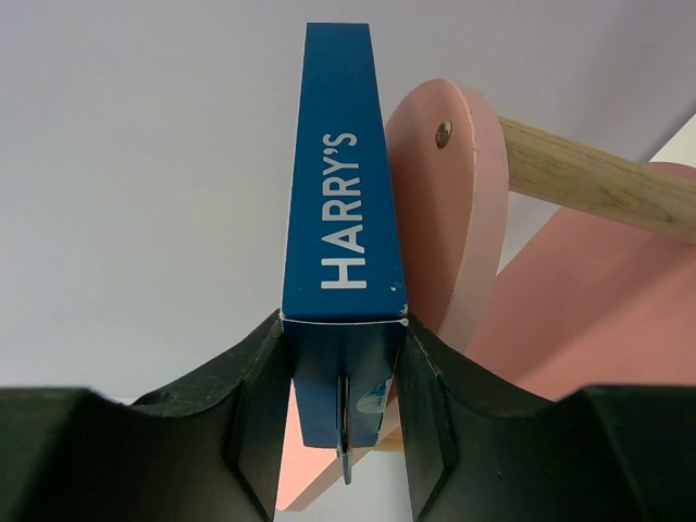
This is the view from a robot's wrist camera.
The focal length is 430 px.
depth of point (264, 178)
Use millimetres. 467 mm.
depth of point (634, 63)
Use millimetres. 410 mm.
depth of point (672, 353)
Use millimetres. 240 mm.
